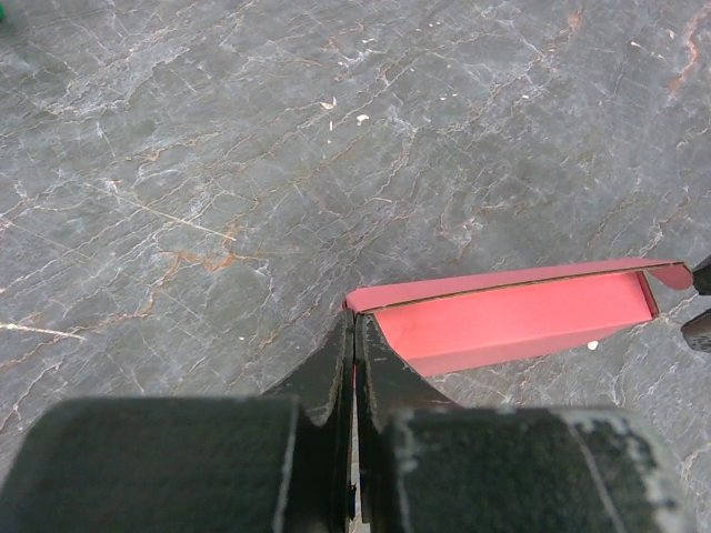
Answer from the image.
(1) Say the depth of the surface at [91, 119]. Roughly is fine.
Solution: It's roughly 26cm from the lens.
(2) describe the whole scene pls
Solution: The view looks down on a dark grey stone-like surface with pale and rusty veins and a few small light specks. A long reddish-pink box with a flap lies to the right, with black gripper fingers meeting at its left end. Another dark object pokes in at the right edge near the box's far end, and a bit of green shows in the top left corner.
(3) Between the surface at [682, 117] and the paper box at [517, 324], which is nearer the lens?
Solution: the paper box at [517, 324]
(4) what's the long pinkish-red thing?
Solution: It looks like a slim paper or cardboard box with a flap along its long side.
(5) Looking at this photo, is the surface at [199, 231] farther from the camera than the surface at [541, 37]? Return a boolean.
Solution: False
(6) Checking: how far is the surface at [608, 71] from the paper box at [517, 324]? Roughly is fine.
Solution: Roughly 30cm in a straight line.
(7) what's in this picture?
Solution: A wrist or gripper camera view of dark gripper jaws at the edge of a long reddish-pink box on a grey, veined stone-like surface.
